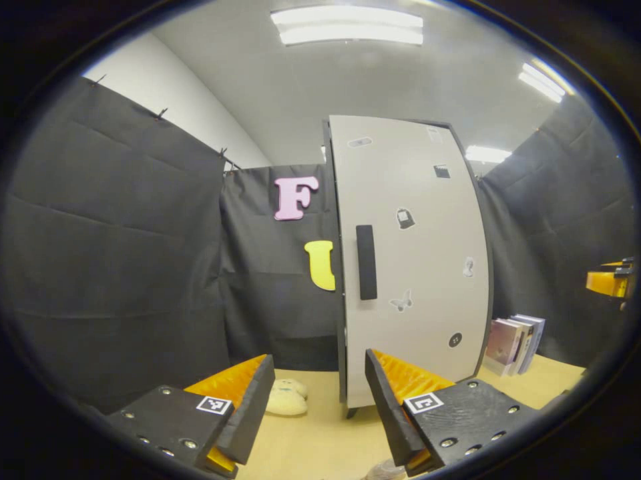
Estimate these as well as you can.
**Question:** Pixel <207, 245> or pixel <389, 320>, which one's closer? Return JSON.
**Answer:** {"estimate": "pixel <389, 320>"}

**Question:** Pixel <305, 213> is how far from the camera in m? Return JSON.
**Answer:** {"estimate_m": 1.25}

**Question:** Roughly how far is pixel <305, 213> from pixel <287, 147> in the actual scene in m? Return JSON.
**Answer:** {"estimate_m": 2.25}

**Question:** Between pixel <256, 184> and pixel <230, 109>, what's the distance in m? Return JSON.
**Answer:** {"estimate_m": 1.63}

